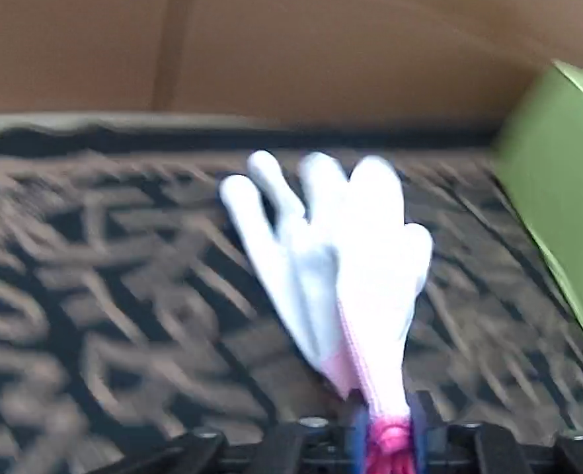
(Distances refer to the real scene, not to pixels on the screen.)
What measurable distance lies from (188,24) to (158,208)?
104 millimetres

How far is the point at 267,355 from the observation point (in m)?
0.177

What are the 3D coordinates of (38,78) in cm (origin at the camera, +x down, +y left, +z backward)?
(-8.8, 14.3, -23.8)

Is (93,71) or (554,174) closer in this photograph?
(93,71)

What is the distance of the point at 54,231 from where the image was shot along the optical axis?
0.188m

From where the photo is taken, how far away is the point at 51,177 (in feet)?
0.676

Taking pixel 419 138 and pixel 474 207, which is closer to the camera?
pixel 474 207

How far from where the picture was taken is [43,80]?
24.0 cm

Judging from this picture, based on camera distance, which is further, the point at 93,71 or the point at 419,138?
the point at 419,138

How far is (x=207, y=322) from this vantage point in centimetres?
18.1

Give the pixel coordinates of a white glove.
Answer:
[345, 250]

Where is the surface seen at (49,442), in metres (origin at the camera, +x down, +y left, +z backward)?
(0.061, 0.080, -0.133)

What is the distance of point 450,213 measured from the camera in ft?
0.879

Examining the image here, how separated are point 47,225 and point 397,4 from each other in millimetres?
218

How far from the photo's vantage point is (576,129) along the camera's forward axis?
259 millimetres

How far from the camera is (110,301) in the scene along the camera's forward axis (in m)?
0.174

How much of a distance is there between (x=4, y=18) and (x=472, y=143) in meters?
0.310

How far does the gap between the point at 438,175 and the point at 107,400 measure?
228mm
